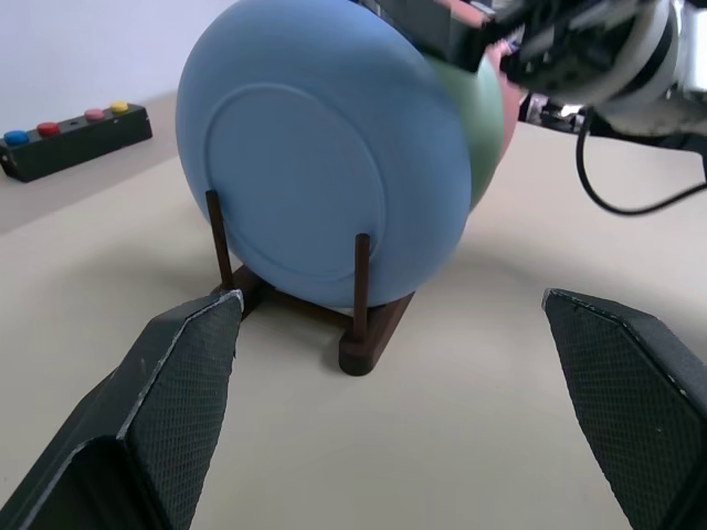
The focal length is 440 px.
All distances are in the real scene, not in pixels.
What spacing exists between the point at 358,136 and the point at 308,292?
11.9 centimetres

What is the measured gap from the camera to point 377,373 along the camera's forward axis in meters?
0.265

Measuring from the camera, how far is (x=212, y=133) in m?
0.239

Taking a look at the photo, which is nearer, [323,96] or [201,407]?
[201,407]

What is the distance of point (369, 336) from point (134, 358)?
0.211m

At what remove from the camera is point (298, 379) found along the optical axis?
10.23 inches

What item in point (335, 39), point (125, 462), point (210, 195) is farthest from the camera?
point (210, 195)

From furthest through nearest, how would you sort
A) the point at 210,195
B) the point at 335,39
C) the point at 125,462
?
the point at 210,195 → the point at 335,39 → the point at 125,462

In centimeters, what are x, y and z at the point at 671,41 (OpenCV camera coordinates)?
(16.0, -11.4, 21.9)

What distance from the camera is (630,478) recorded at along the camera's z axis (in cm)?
7.1

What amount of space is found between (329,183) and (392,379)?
0.122 meters

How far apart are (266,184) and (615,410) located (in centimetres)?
20.6

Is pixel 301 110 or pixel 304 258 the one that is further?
pixel 304 258

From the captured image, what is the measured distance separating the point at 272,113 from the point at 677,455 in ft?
0.668

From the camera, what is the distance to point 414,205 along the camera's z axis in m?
0.215

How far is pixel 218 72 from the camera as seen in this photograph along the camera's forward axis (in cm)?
21.5

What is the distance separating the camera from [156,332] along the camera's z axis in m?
0.072

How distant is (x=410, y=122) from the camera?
0.638 ft

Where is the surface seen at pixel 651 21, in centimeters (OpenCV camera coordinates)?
(14.0, -11.6, 20.4)

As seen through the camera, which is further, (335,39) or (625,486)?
(335,39)

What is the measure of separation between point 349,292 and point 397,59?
0.134 metres

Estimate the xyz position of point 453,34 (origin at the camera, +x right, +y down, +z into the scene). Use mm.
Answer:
(47, -111, 207)

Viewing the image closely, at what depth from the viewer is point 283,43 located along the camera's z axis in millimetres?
195
